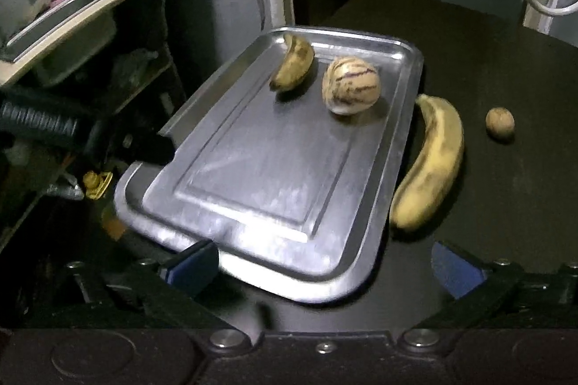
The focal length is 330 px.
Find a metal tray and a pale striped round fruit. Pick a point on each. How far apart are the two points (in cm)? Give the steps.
Metal tray: at (277, 168), depth ≈ 26.0 cm
Pale striped round fruit: at (351, 85), depth ≈ 26.1 cm
Offset across the image ≈ 8.9 cm
Depth offset = 26.1 − 26.0 = 0.1 cm
Total distance = √(offset across the image² + depth offset²) = √(8.9² + 0.1²) = 8.9 cm
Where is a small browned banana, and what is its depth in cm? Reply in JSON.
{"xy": [293, 63], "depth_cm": 31.0}
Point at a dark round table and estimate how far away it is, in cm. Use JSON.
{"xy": [521, 221], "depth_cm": 21.7}
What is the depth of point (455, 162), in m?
0.217
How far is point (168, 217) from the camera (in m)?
0.230
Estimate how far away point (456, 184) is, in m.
0.244
